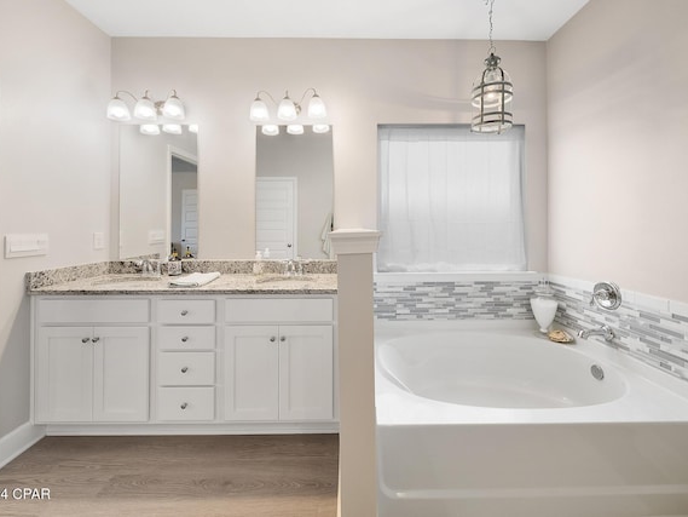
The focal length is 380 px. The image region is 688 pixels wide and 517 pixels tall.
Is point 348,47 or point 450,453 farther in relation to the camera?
point 348,47

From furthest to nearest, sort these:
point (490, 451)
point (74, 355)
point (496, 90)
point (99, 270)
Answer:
point (99, 270) > point (74, 355) > point (496, 90) > point (490, 451)

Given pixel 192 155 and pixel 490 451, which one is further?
pixel 192 155

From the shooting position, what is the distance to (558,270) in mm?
2565

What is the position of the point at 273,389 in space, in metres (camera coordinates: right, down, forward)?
(-0.40, 0.74, 2.15)

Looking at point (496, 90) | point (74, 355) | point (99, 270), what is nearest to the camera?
point (496, 90)

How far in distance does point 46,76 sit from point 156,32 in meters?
0.79

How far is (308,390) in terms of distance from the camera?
215 centimetres

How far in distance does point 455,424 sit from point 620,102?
6.09 feet

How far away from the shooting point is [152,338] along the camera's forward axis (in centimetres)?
214

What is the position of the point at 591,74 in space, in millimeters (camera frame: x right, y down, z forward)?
(1442, -1067, 2165)

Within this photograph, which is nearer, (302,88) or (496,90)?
(496,90)

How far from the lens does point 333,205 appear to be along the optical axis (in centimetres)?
269

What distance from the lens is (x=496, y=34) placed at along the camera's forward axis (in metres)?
2.58

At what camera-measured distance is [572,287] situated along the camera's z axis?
238cm

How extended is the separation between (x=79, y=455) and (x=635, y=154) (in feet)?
10.7

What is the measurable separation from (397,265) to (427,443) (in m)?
1.49

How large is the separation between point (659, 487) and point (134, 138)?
3452 mm

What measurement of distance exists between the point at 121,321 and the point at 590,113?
295cm

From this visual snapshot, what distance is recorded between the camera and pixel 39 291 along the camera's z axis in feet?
6.84

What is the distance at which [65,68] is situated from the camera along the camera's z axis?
7.60ft

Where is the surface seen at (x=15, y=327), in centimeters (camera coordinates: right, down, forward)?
(-174, 37, 203)

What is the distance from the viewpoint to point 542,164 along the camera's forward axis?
2.67 m
